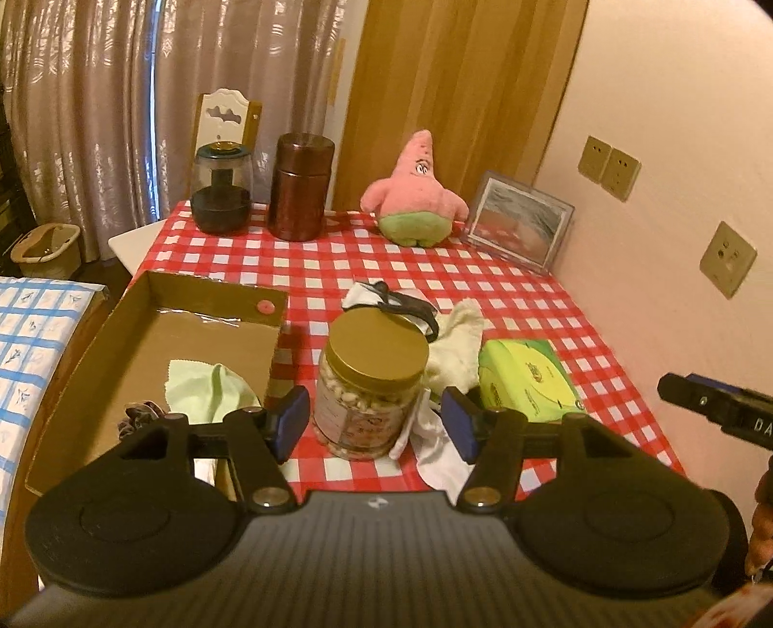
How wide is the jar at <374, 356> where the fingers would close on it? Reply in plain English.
About 91 millimetres across.
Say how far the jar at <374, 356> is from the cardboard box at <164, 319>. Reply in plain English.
Roughly 327 millimetres.
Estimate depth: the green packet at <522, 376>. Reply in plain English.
Estimated at 382 millimetres.
